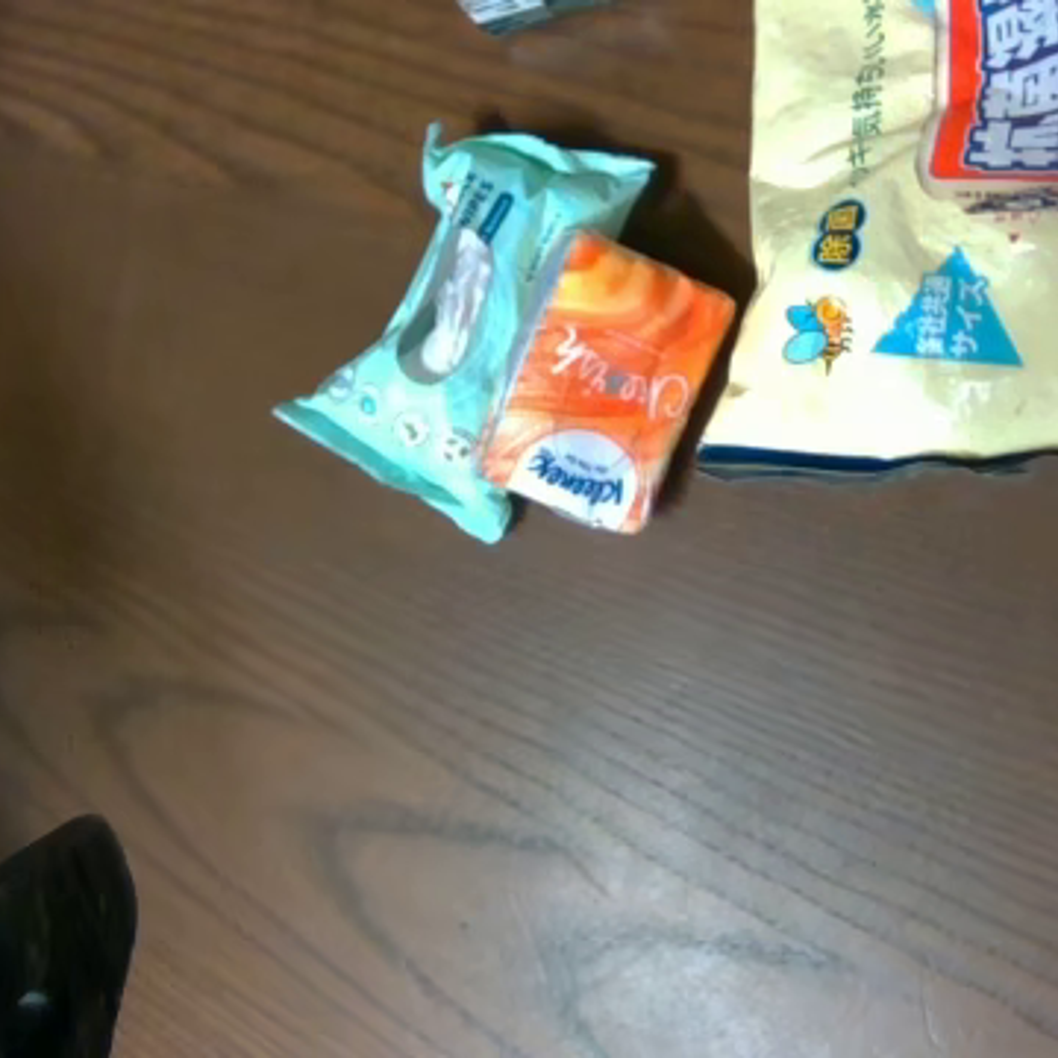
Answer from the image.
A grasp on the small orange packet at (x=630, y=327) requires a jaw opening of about 5 cm.
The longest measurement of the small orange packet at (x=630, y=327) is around 7 cm.
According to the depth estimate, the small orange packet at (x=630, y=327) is 26 cm from the camera.
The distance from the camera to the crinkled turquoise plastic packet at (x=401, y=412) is 29 cm.
